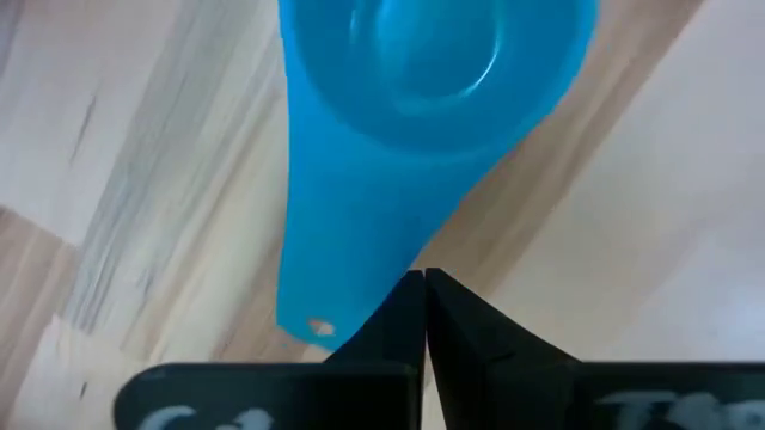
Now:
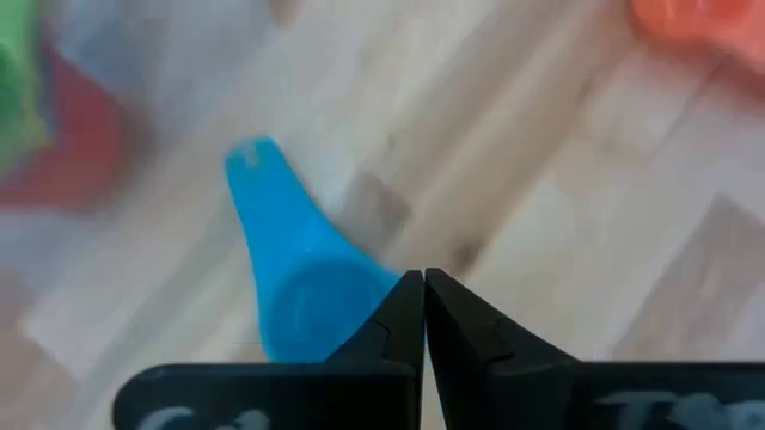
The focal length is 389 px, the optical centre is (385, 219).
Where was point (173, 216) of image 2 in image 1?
out of view
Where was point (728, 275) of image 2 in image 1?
out of view
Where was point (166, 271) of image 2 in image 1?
[151, 70]
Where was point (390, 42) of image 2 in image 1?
out of view
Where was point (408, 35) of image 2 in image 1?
out of view
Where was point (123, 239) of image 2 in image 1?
[63, 23]
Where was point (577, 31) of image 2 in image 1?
out of view
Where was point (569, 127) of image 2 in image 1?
out of view
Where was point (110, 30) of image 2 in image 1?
out of view
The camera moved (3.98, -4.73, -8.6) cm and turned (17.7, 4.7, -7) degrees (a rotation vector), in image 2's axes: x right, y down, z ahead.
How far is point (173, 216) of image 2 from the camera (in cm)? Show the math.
Same point in image 1: out of view, so can't triangulate
Depth ≈ 21.6 cm
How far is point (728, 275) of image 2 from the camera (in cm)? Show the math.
Same point in image 1: out of view, so can't triangulate
Depth ≈ 21.5 cm
